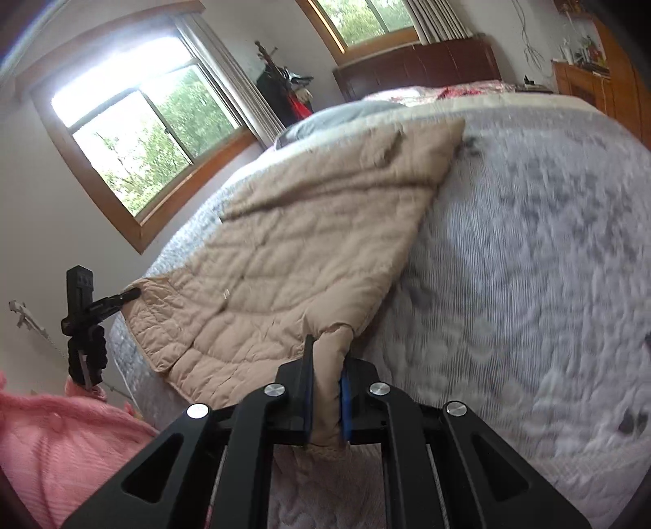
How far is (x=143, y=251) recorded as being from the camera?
1277 mm

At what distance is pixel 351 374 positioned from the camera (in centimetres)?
8.9

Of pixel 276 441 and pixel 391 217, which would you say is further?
pixel 391 217

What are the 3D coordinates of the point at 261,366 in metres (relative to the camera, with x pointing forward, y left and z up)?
(0.202, 0.056, -0.080)

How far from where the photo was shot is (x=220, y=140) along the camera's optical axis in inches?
70.04

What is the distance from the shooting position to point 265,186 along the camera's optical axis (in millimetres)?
505

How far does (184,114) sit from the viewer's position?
1.48 meters

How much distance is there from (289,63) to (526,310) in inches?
128.47

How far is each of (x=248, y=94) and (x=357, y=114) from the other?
55.85 inches

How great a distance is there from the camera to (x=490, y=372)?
124 millimetres

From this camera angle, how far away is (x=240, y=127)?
74.69 inches

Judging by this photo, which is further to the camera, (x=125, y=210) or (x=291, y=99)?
(x=291, y=99)

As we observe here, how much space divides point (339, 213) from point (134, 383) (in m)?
0.47

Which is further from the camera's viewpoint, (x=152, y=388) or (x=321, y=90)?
(x=321, y=90)

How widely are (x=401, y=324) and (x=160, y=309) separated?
1.203 feet

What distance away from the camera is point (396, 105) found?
93.6cm

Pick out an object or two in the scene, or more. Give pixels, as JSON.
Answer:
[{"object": "window", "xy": [134, 142]}]

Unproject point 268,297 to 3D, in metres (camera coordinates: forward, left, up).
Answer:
(0.265, 0.062, -0.024)
